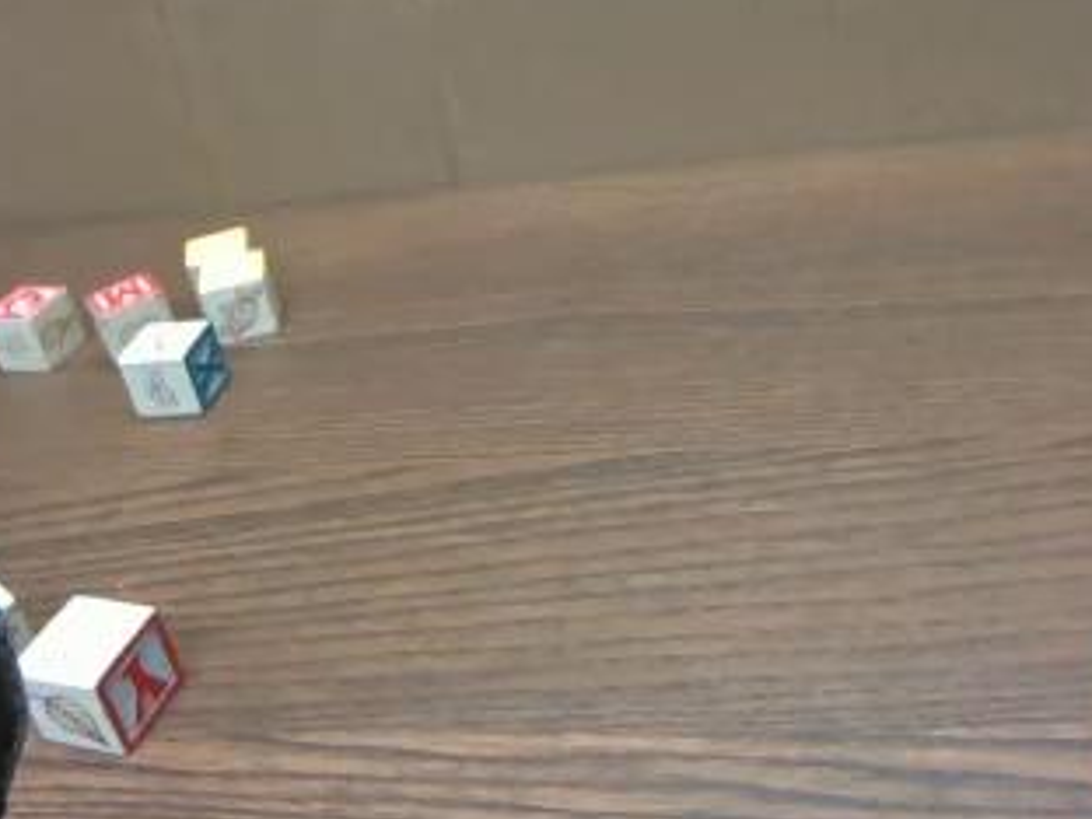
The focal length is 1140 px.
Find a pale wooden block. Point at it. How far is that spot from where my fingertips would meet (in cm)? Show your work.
Where the fingertips would meet: at (558, 664), depth ≈ 9.5 cm
Pale wooden block: at (169, 362), depth ≈ 46.7 cm
Ahead = object depth − fingertip depth = 46.7 − 9.5 = 37.2 cm
Right of the fingertips ≈ -16.1 cm
Down from the fingertips ≈ 1.3 cm
Distance = √(ahead² + right² + down²) = √(37.2² + (-16.1)² + 1.3²) = 40.6 cm
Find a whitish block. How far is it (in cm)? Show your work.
Location: (99, 666)
Edges: (50, 736), (151, 610)
Apparent size = √((151 − 50)² + (736 − 610)²) = 161 px
Actual size ≈ 4.8 cm
Depth = focal length × actual size ÷ apparent size = 1140 × 4.8 ÷ 161 = 34.0 cm
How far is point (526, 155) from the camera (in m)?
0.64
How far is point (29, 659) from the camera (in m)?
0.32
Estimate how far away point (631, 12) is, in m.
0.59
